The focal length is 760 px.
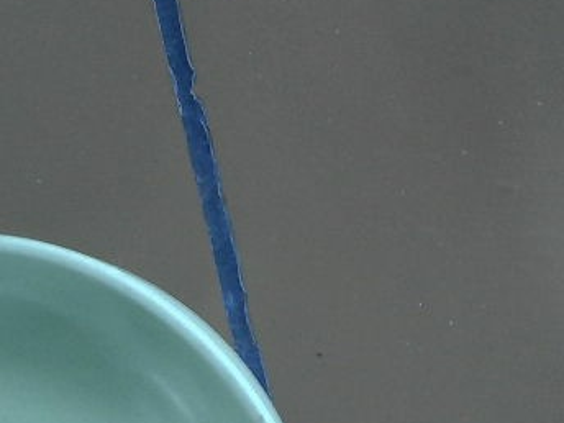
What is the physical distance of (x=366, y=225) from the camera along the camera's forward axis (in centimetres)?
28.3

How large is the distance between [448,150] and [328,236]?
54 mm

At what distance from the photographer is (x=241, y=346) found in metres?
0.301

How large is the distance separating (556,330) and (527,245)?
0.031 meters

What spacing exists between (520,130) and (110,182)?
0.518ft

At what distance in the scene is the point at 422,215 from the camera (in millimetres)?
277

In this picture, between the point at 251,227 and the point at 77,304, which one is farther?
the point at 251,227

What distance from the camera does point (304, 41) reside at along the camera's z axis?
0.912 feet

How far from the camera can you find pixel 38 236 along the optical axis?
0.316m

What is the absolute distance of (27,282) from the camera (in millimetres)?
182

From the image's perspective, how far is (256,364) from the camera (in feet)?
0.986

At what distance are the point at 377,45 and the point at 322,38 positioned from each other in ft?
0.068

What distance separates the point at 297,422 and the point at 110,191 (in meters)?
0.117

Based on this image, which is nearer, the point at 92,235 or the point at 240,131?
the point at 240,131

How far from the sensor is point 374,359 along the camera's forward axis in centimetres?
28.9

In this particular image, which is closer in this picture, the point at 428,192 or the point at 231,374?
the point at 231,374

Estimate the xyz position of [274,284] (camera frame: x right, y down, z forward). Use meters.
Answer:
(-0.003, 0.028, 0.294)

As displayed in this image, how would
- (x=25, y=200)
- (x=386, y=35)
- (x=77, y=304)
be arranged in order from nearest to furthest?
(x=77, y=304), (x=386, y=35), (x=25, y=200)

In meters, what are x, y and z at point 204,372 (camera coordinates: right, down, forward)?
(-0.019, 0.040, 0.190)

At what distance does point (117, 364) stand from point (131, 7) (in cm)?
15.7

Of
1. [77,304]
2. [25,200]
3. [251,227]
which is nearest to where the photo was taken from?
[77,304]

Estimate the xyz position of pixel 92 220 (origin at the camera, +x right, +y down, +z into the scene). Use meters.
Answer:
(-0.078, 0.004, 0.309)

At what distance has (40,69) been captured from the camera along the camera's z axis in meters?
0.305
